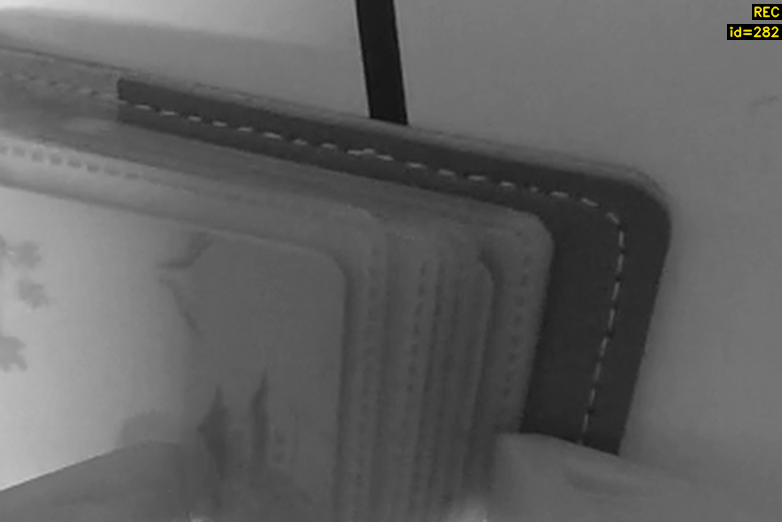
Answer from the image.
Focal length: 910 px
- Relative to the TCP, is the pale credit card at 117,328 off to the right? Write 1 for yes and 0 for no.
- 0
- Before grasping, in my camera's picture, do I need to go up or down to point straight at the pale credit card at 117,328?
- Up.
